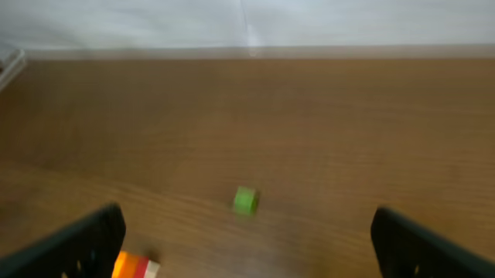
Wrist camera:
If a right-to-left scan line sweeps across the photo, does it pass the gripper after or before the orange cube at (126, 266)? before
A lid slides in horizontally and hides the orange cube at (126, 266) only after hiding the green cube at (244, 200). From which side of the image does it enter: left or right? right
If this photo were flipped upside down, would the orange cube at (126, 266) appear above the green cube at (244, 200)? yes
